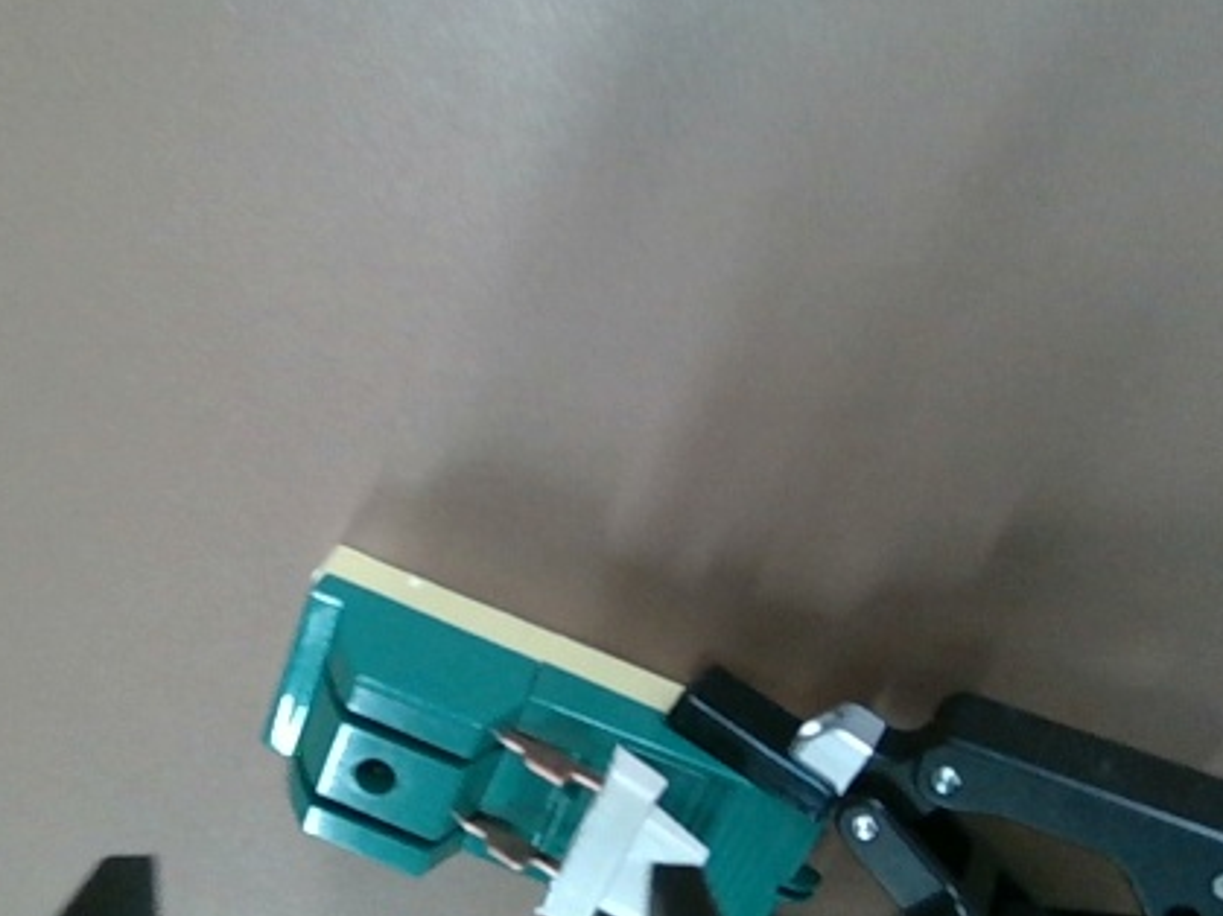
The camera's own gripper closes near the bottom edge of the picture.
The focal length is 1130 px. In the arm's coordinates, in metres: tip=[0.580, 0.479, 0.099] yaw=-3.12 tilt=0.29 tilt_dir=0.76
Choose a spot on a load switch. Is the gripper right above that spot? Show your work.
Load switch: pixel (462, 745)
Spot straight below the gripper: (505, 680)
Error right in the picture ~ -0.006 m
Error up in the picture ~ -0.008 m
Picture right, in the arm's axes = (cos(yaw), sin(yaw)) = (cos(-3.12), sin(-3.12)) = (-1.000, -0.022)
Picture up, in the arm's axes = (-sin(yaw), cos(yaw)) = (0.022, -1.000)
Move = error right * picture right + error up * picture up = -0.006 * (-1.000, -0.022) + (-0.008) * (0.022, -1.000) = (0.006, 0.008) m
New position = tip + move = (0.580, 0.479) + (0.006, 0.008) = (0.586, 0.487) m
Distance to move = sqrt(0.006**2 + 0.008**2) = 0.010 m
Lined up (within 0.02 m)? 0.010 < 0.02, so yes
